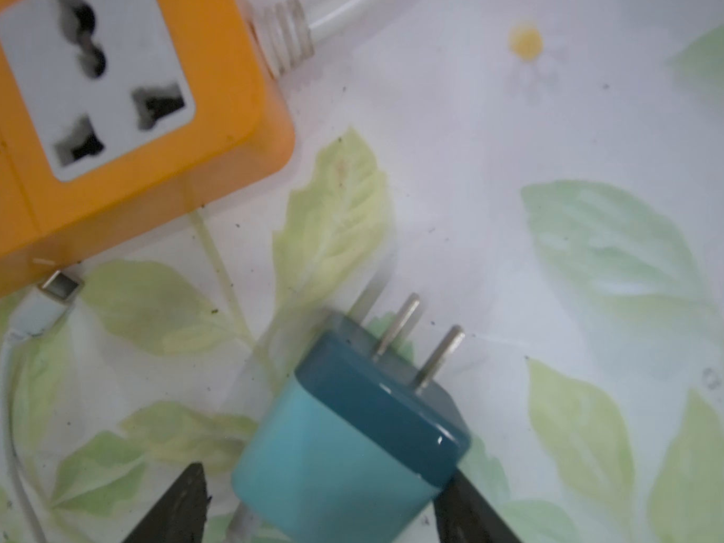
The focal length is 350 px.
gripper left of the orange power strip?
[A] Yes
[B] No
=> B
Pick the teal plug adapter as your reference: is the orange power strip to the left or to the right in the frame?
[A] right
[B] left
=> B
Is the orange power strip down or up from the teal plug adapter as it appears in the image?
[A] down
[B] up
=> B
